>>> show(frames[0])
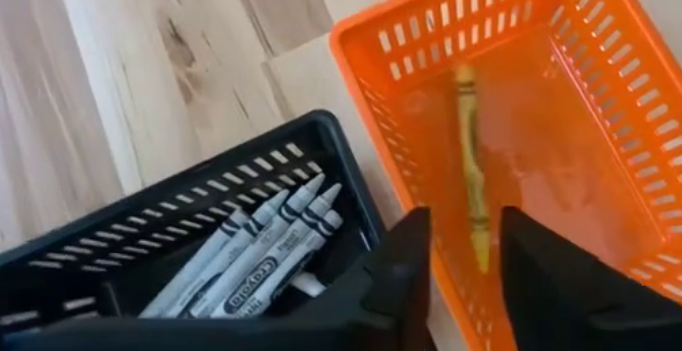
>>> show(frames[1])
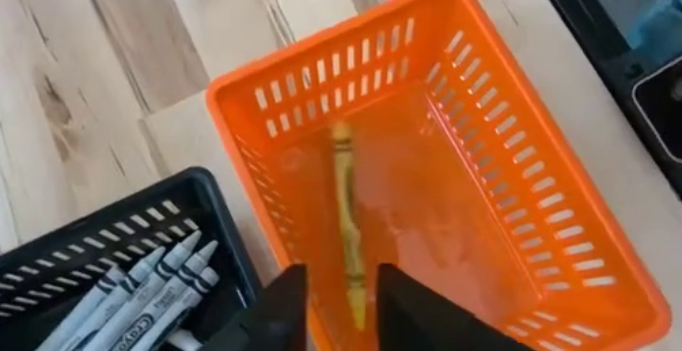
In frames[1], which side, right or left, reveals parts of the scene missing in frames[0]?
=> Right.
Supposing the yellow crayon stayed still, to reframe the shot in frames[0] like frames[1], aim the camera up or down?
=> Up.
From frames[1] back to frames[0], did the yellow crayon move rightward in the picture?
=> Yes.
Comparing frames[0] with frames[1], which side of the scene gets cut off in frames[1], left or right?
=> Left.
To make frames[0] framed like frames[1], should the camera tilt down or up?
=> Up.
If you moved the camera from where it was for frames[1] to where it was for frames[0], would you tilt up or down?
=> Down.
